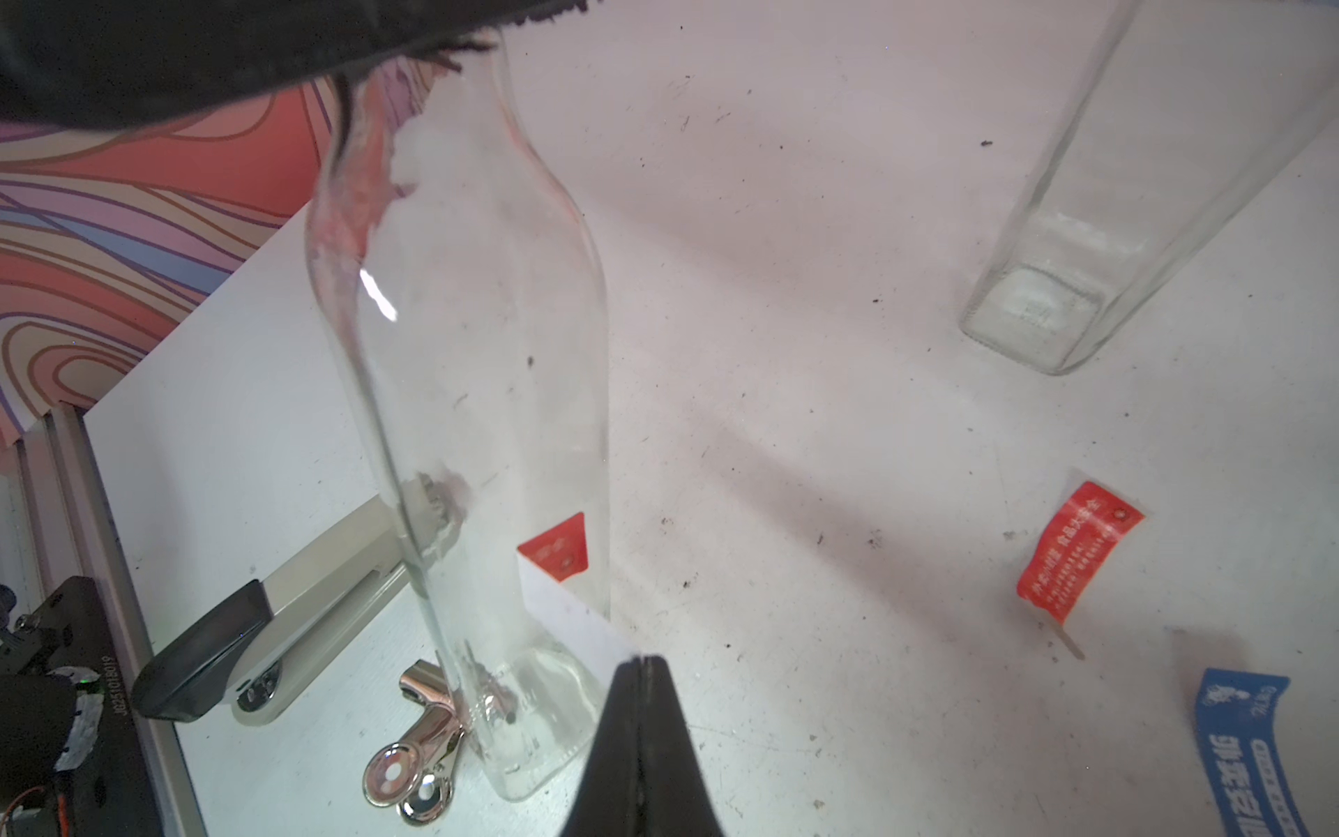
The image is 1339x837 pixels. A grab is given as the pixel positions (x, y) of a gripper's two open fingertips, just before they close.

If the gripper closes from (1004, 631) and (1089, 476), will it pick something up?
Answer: Yes

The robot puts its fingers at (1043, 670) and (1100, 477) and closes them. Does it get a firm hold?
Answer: Yes

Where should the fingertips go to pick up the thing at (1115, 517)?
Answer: [[1025, 672], [1099, 467]]

